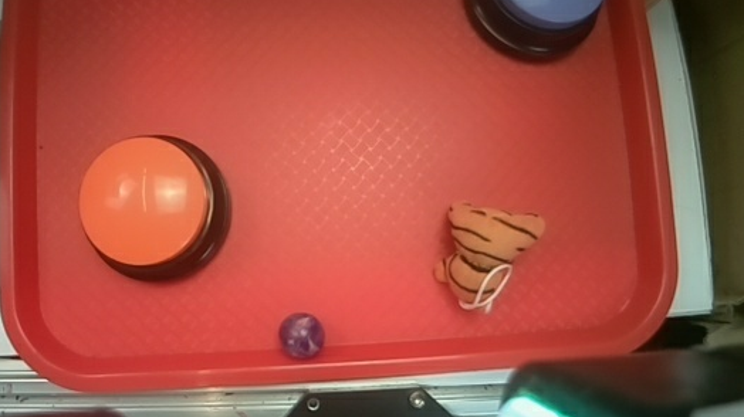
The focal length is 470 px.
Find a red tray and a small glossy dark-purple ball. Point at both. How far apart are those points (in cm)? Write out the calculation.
Red tray: pixel (324, 94), depth ~ 28.4 cm
Small glossy dark-purple ball: pixel (301, 335), depth ~ 26.2 cm
Difference across the image ~ 14.5 cm
Depth difference = 28.4 - 26.2 = 2.2 cm
Straight-line distance = sqrt(difference across the image**2 + depth difference**2) = sqrt(14.5**2 + 2.2**2) = 14.7 cm
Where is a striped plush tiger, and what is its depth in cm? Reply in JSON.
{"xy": [486, 250], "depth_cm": 25.0}
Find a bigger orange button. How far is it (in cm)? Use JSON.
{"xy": [149, 202], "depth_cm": 24.4}
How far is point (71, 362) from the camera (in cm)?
26.6
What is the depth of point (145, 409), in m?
0.273
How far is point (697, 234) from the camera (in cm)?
29.2
